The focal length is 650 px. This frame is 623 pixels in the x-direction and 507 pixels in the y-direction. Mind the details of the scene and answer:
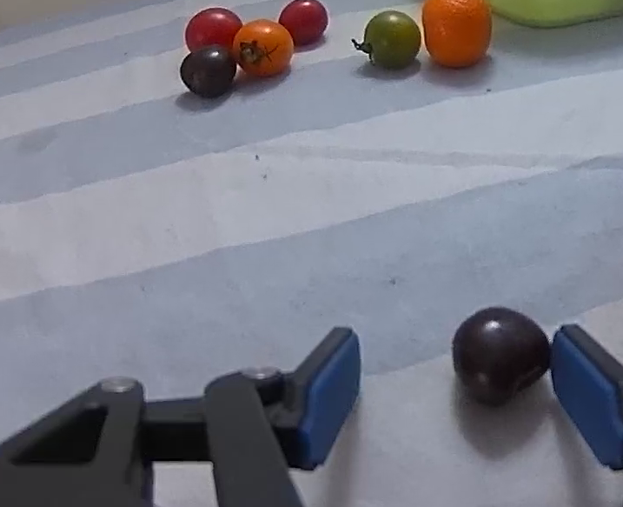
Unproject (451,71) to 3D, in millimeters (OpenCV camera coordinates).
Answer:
(62, -82, 281)

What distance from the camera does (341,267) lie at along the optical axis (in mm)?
200

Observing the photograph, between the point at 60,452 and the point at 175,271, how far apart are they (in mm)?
126

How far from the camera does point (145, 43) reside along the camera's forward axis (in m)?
0.369

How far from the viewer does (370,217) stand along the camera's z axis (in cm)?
21.4

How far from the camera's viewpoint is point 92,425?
3.68 inches

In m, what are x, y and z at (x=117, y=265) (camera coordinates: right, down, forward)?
(-0.067, 0.005, 0.217)

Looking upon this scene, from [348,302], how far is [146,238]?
0.080 m

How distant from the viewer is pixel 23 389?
0.599ft

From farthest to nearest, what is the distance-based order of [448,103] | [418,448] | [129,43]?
[129,43]
[448,103]
[418,448]

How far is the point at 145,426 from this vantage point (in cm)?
9.3

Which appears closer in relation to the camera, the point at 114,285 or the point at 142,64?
the point at 114,285

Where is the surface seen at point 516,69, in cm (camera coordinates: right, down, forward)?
(9.2, -8.4, 27.5)

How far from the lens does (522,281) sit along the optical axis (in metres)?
0.184

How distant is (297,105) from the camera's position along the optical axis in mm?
276

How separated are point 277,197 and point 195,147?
0.179 ft

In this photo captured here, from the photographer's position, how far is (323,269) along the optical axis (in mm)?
201

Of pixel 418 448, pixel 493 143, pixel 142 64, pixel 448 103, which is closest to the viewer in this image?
pixel 418 448

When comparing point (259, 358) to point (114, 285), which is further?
point (114, 285)

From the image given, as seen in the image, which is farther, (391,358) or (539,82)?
(539,82)

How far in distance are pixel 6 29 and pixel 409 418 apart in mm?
479

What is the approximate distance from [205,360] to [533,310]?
0.095 meters

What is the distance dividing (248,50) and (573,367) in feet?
0.718
